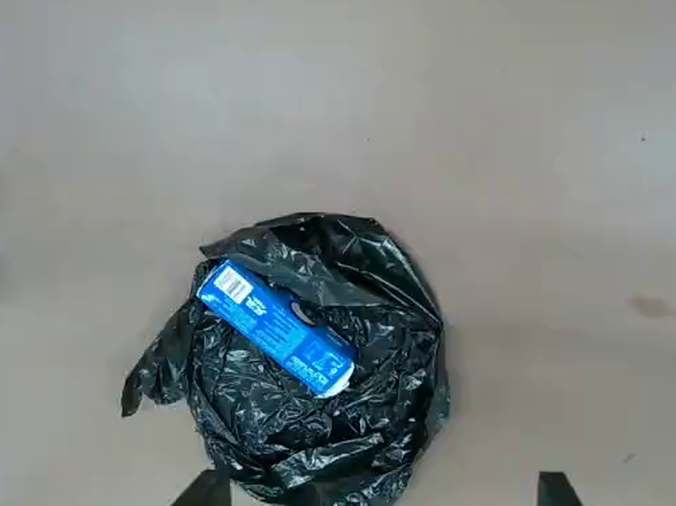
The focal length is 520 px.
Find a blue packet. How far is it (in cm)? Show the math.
Pixel: (268, 317)
Endpoints: (213, 271), (348, 381)
Size in pixels = √((348 - 213)² + (381 - 271)²) = 174 px
Real size ≈ 18.5 cm
Depth = focal length × real size / size in pixels = 520 × 18.5 / 174 = 55.3 cm
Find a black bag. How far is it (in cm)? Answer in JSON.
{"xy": [329, 458], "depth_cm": 63.6}
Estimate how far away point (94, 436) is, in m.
0.67
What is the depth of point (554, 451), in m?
0.67
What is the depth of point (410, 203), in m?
0.58
